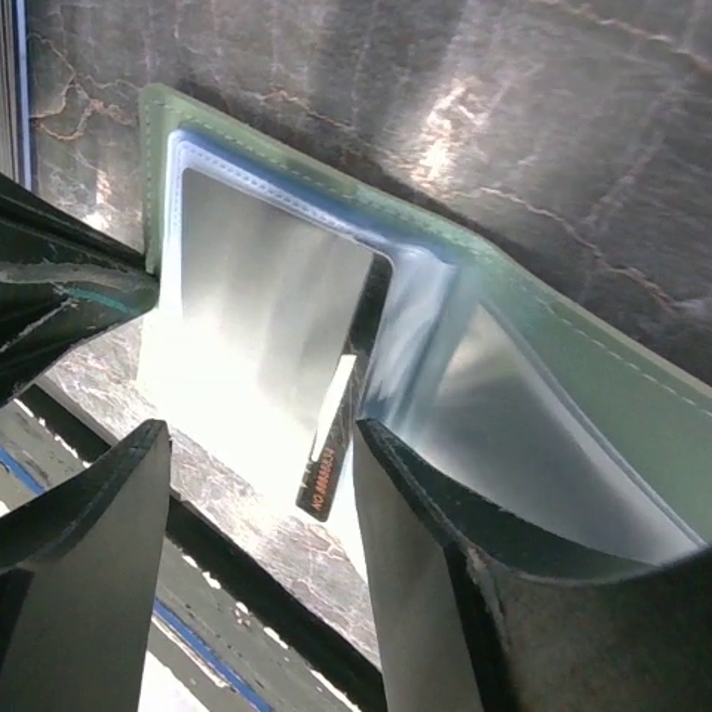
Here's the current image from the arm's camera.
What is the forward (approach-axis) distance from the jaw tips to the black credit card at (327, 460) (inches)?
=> 0.2
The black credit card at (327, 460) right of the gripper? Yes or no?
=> yes
